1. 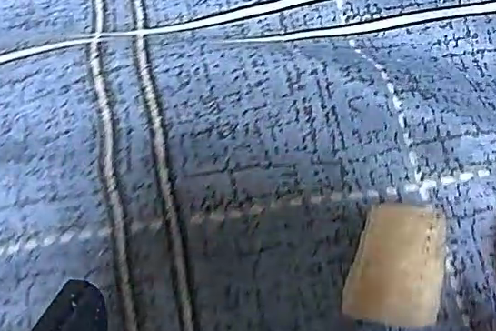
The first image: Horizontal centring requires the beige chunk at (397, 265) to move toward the left.
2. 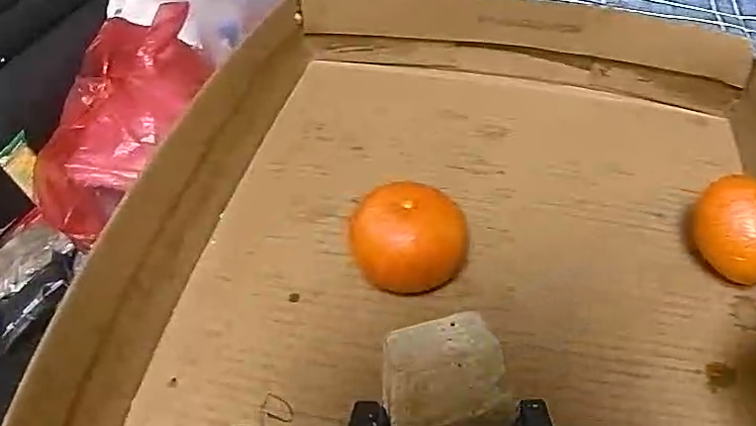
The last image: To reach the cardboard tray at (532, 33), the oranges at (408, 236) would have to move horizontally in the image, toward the right.
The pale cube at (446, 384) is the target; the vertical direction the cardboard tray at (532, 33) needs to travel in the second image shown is down.
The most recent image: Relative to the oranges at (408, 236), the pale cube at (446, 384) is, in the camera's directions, 1.0cm to the right, 2.9cm down and 5.4cm back.
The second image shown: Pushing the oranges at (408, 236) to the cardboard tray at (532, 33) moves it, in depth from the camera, farther
